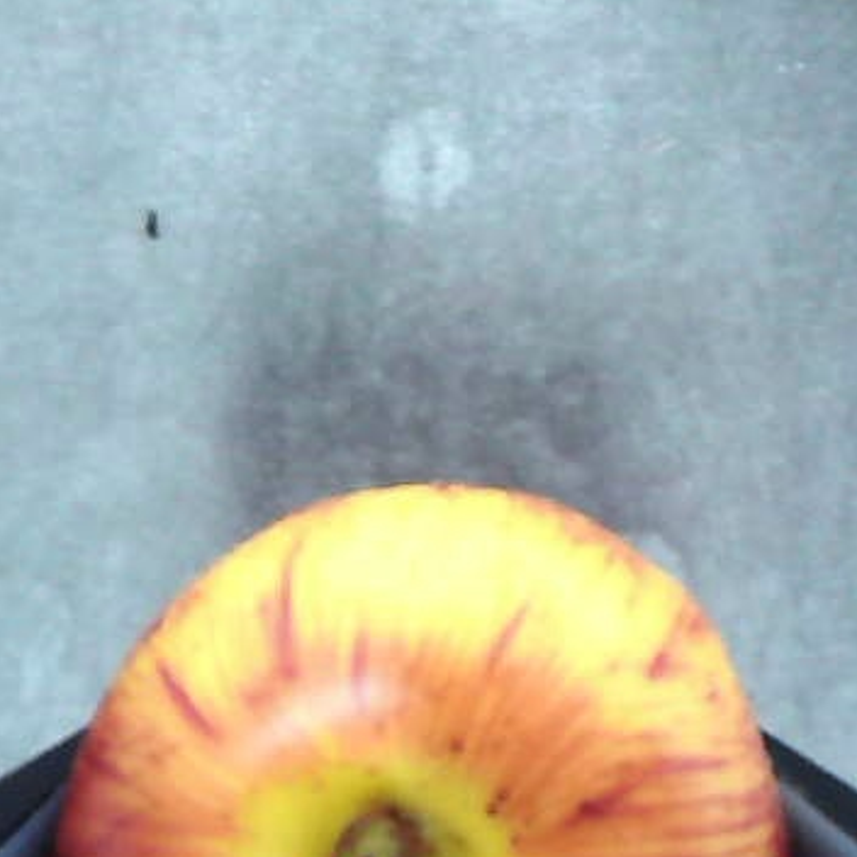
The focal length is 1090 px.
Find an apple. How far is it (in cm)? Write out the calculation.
Position in the image: (427, 770)
Edge pixels: (64, 804), (780, 804)
Span in the image = 780 - 64 = 716 px
Actual span ≈ 6.4 cm
Depth = focal length * actual span / span in the image = 1090 * 6.4 / 716 = 9.7 cm
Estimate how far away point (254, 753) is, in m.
0.091
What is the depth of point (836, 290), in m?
0.155
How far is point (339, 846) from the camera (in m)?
0.090
